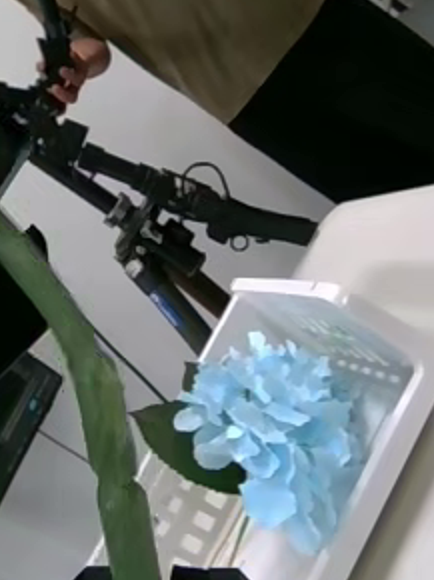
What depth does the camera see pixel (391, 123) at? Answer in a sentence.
The z-distance from the camera to pixel (391, 123) is 1.278 m.

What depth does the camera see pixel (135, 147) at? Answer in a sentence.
The z-distance from the camera to pixel (135, 147) is 2.331 m.

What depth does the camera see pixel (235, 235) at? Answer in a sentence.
The z-distance from the camera to pixel (235, 235) is 1.048 m.

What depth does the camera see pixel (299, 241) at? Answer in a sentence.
The z-distance from the camera to pixel (299, 241) is 1.087 m.

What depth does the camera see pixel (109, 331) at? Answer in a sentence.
The z-distance from the camera to pixel (109, 331) is 2.385 m.

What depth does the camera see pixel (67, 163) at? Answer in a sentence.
The z-distance from the camera to pixel (67, 163) is 1.007 m.

